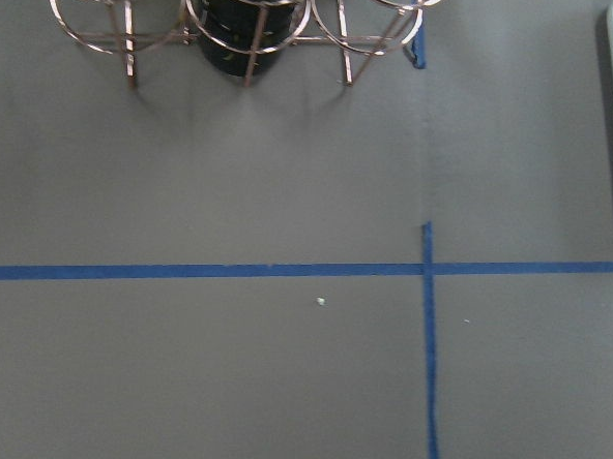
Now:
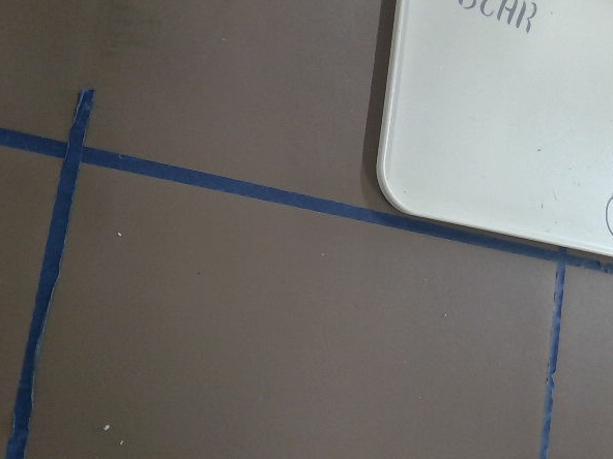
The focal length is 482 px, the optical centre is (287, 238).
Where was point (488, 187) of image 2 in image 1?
out of view
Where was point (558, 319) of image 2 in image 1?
out of view
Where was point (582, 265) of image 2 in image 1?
out of view
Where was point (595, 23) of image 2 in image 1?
out of view
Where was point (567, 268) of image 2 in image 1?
out of view
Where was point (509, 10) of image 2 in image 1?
out of view
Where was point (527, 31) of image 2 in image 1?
out of view
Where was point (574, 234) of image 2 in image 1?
out of view
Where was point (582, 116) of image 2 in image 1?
out of view
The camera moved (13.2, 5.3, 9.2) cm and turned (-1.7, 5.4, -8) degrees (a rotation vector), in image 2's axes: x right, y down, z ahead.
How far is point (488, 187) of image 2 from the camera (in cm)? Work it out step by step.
Same point in image 1: out of view, so can't triangulate
Depth by eye ≈ 38.9 cm
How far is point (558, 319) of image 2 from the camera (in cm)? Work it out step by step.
Same point in image 1: out of view, so can't triangulate
Depth by eye ≈ 41.7 cm
